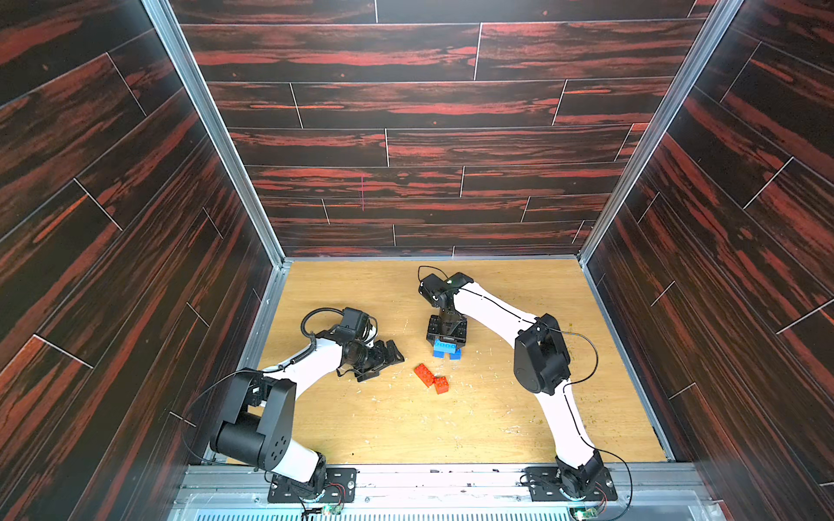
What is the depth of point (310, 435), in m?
0.83
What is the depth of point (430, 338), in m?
0.87
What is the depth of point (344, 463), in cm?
78.8
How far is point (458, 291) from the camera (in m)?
0.69
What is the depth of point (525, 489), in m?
0.76
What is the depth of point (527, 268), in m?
1.20
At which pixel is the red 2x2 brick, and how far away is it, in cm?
(442, 385), 87.4 cm
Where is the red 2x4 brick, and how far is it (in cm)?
(426, 377), 91.0 cm
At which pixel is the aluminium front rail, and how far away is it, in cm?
(478, 492), 74.8 cm
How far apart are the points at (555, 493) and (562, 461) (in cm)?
13.4
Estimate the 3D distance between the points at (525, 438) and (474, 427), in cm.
13.2
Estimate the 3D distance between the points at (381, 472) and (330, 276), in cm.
67.6
